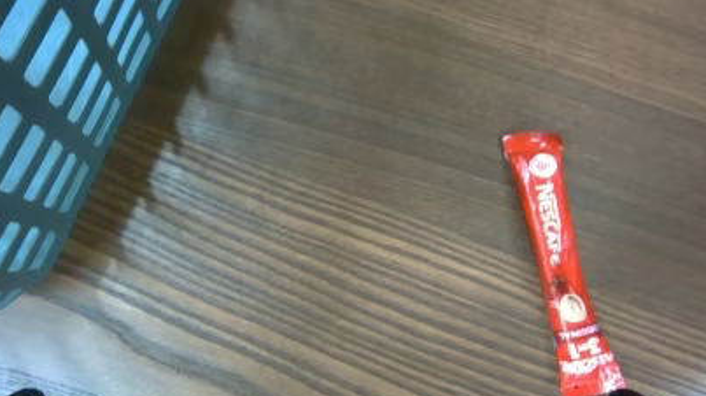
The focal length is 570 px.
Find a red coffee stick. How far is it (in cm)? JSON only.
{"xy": [593, 377], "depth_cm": 31.5}
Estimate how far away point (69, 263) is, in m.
0.315
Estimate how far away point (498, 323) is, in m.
0.324
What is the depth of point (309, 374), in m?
0.314
